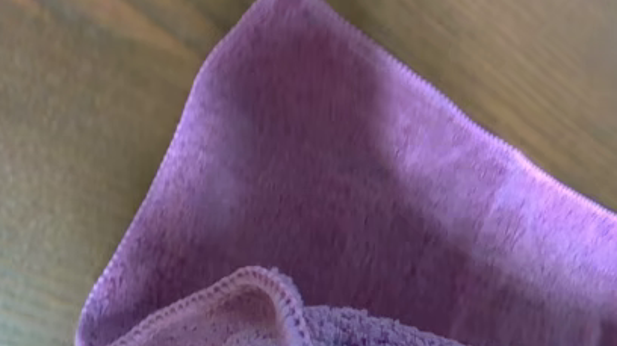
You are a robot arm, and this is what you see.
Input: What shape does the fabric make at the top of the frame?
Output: It comes to a rounded, pointed corner, roughly like the tip of a triangle.
Input: The cloth at 424,215 is further than point 52,52 by how much in meters?
Output: 0.054 meters behind.
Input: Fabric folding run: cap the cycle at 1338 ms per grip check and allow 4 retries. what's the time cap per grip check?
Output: The cap is 1338 ms per grip check.
Input: Give me the depth of point 136,254. Use meters.
Output: Approximately 0.165 meters.
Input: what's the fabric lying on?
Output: It's lying on a brown surface with a wood grain.
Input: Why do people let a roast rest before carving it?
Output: Resting lets the juices settle back into the meat so less runs out when it's cut.
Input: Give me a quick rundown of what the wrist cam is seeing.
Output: A purple, fuzzy cloth with stitched edges fills most of the view, lying on a brown wood-grain surface. A curled edge and some bumpier fabric show at the bottom, and a darker shadow falls across the middle of the cloth.
